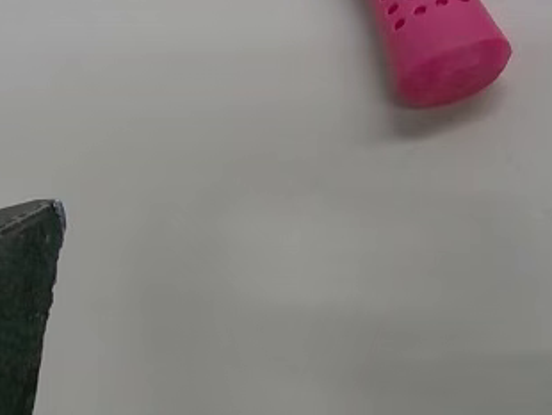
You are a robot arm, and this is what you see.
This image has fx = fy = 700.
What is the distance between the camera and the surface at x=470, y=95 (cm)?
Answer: 14.7 centimeters
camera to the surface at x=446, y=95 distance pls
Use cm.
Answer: 14.7 centimeters
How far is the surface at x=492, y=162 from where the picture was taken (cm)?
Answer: 13.5 centimeters
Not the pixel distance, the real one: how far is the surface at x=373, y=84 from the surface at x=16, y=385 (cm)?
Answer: 10.4 centimeters
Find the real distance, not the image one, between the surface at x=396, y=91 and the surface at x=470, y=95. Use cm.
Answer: 1.6 centimeters
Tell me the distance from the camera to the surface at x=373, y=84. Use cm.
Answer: 15.6 centimeters
